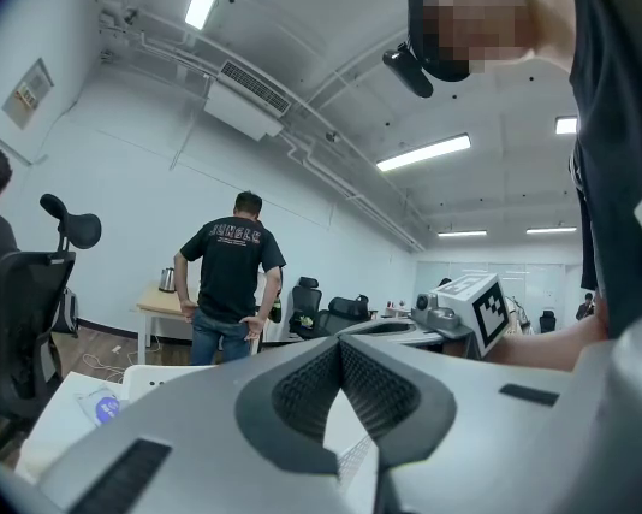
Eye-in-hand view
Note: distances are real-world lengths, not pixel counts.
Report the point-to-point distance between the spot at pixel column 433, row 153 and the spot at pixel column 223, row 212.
Best guess: 9.2 feet.
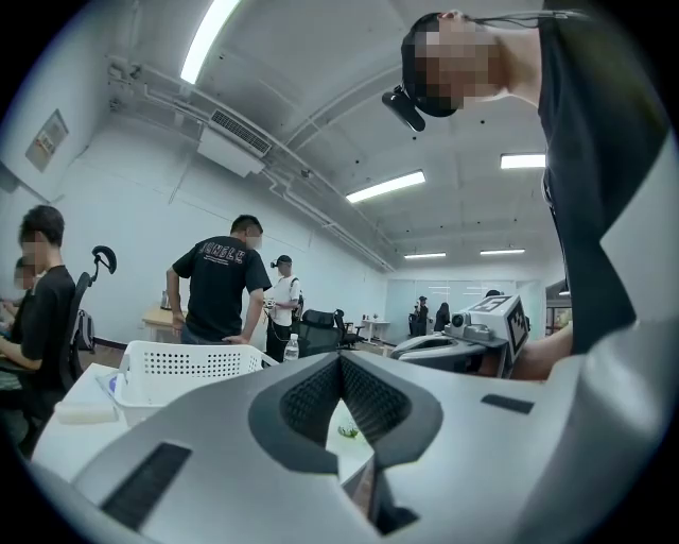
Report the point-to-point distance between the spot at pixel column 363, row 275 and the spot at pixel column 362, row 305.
Best guess: 3.2 feet.
